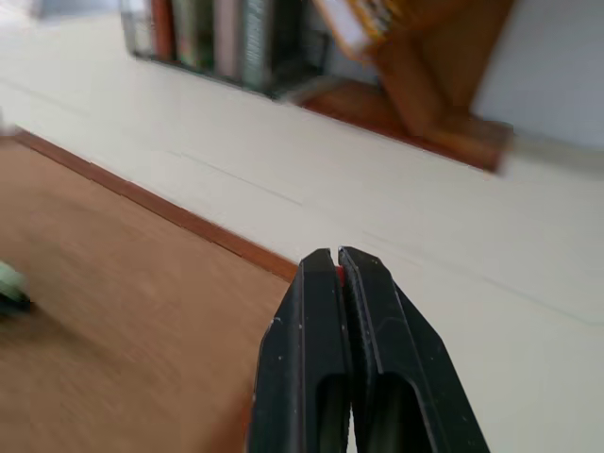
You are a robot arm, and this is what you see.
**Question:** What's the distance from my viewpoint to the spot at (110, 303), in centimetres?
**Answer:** approximately 23.3 cm

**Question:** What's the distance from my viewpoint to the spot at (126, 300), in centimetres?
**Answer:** approximately 23.6 cm

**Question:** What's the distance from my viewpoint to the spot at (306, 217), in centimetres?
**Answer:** approximately 33.4 cm

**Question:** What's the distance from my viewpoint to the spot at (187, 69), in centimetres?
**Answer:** approximately 59.5 cm

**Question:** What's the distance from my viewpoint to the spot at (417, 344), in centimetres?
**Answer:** approximately 6.4 cm

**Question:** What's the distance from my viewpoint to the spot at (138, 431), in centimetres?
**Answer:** approximately 17.8 cm

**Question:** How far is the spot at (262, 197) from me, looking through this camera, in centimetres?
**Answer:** approximately 35.1 cm

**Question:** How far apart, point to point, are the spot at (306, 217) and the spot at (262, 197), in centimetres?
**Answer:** approximately 4.8 cm

